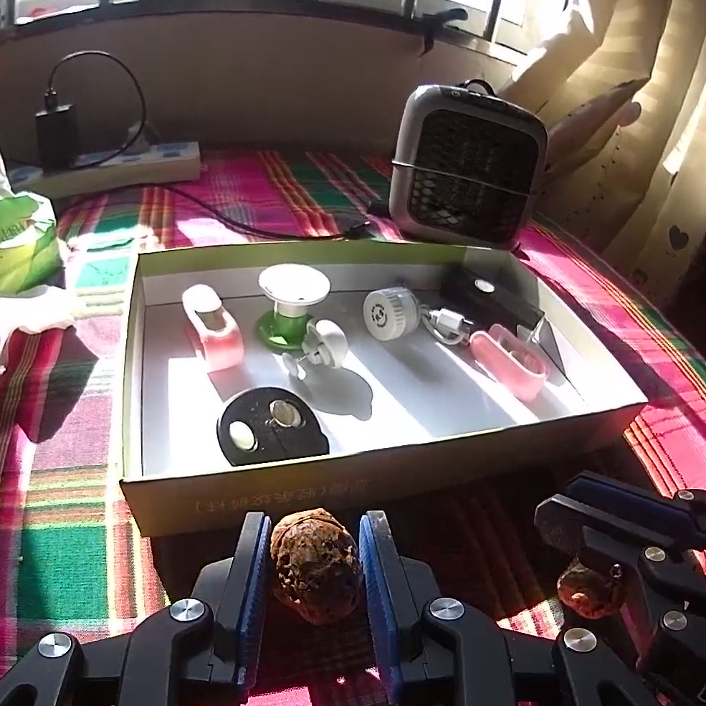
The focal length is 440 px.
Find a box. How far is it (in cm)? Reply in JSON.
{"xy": [411, 418], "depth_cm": 20.1}
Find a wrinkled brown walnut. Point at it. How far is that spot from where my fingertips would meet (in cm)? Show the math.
Where the fingertips would meet: pixel (312, 527), depth ≈ 13.1 cm
Wrinkled brown walnut: pixel (312, 547), depth ≈ 10.2 cm
Forward = object depth - fingertip depth = 10.2 - 13.1 = -2.9 cm
Right of the fingertips ≈ 0.0 cm
Down from the fingertips ≈ -0.3 cm
Total distance = √(forward² + right² + down²) = √((-2.9)² + 0.0² + (-0.3)²) = 2.9 cm
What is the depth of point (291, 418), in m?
0.159
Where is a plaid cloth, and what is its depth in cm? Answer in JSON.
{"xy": [9, 537], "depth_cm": 13.7}
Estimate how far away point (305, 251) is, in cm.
23.8
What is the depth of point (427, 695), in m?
0.064
